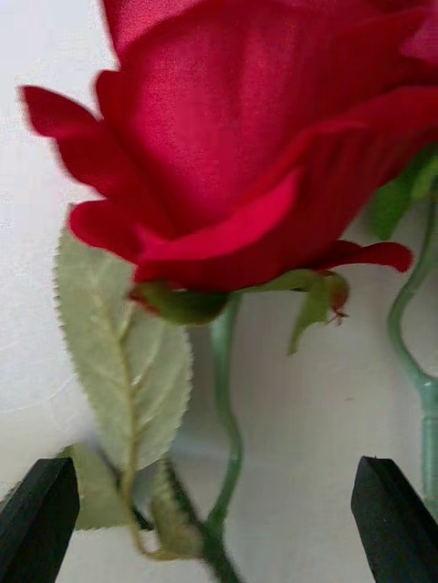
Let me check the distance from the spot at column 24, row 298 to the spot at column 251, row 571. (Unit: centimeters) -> approx. 12.9 cm
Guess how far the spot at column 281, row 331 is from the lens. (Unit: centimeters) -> approx. 13.0 cm
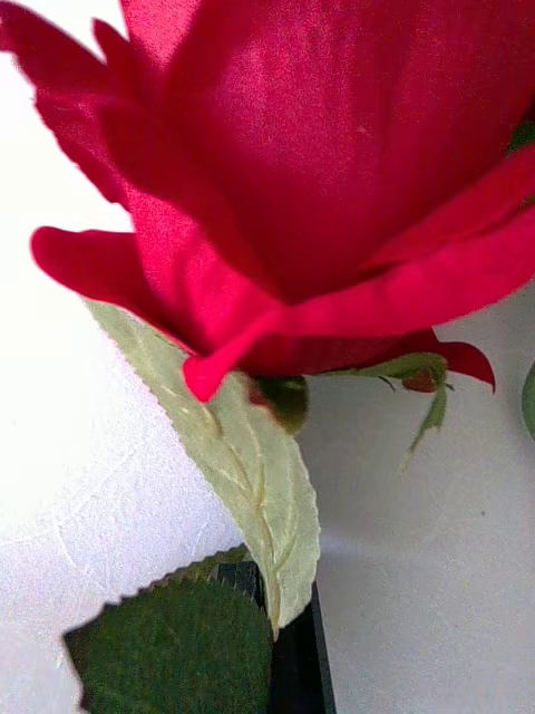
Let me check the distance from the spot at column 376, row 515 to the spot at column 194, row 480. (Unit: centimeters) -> approx. 4.8 cm
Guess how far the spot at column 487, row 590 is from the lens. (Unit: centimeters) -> approx. 11.5 cm
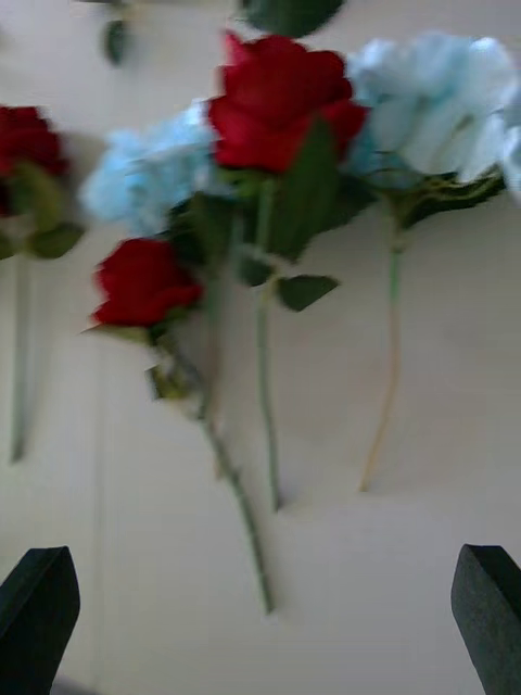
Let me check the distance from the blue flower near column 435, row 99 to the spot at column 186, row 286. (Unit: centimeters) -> approx. 20.3 cm
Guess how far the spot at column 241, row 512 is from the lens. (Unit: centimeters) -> approx. 34.2 cm
